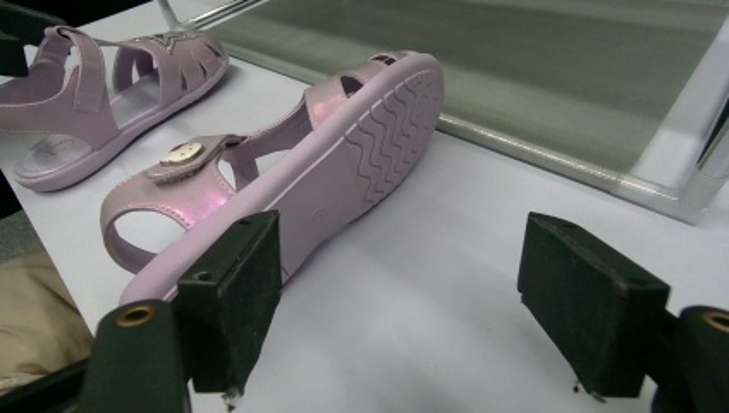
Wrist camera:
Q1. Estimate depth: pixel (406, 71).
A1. Roughly 16.0 cm from the viewpoint.

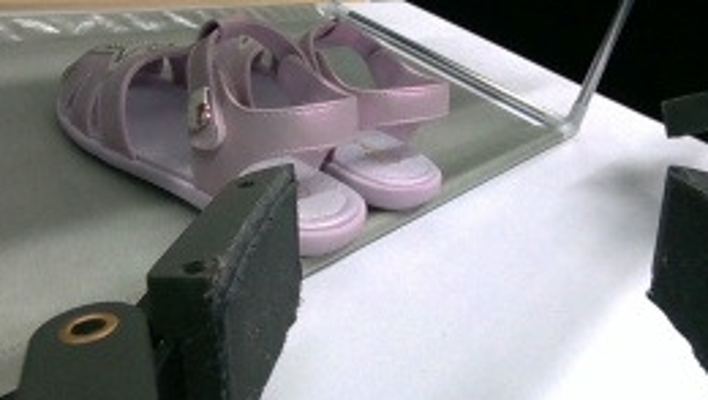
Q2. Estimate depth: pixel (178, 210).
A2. Roughly 26.0 cm from the viewpoint.

